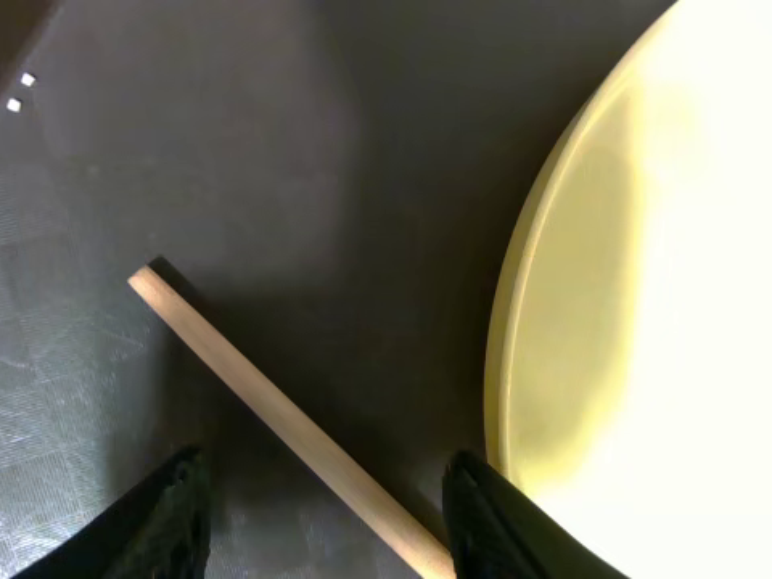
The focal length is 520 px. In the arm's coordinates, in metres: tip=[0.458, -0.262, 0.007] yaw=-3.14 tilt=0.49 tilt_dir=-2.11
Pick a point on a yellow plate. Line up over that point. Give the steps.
Yellow plate: pixel (681, 290)
Going straight down, the gripper lands at: (312, 458)
Offset right in the picture ~ 0.085 m
Offset up in the picture ~ 0.034 m
Picture right, in the arm's axes = (cos(yaw), sin(yaw)) = (cos(-3.14), sin(-3.14)) = (-1.000, -0.002)
Picture up, in the arm's axes = (-sin(yaw), cos(yaw)) = (0.002, -1.000)
Move = offset right * picture right + offset up * picture up = 0.085 * (-1.000, -0.002) + 0.034 * (0.002, -1.000) = (-0.085, -0.034) m
Target = tip + move = (0.458, -0.262) + (-0.085, -0.034) = (0.373, -0.296) m
Distance to move = sqrt((-0.085)**2 + (-0.034)**2) = 0.092 m
Lined up before moving (within 0.02 m)? 0.092 >= 0.02, so no
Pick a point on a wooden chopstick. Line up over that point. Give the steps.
Wooden chopstick: pixel (261, 399)
Going straight down, the gripper lands at: (312, 458)
Offset right in the picture ~ -0.011 m
Offset up in the picture ~ 0.012 m
Picture right, in the arm's axes = (cos(yaw), sin(yaw)) = (cos(-3.14), sin(-3.14)) = (-1.000, -0.002)
Picture up, in the arm's axes = (-sin(yaw), cos(yaw)) = (0.002, -1.000)
Move = offset right * picture right + offset up * picture up = -0.011 * (-1.000, -0.002) + 0.012 * (0.002, -1.000) = (0.011, -0.012) m
Target = tip + move = (0.458, -0.262) + (0.011, -0.012) = (0.469, -0.274) m
Distance to move = sqrt(0.011**2 + (-0.012)**2) = 0.016 m
Lined up before moving (within 0.02 m)? 0.016 < 0.02, so yes
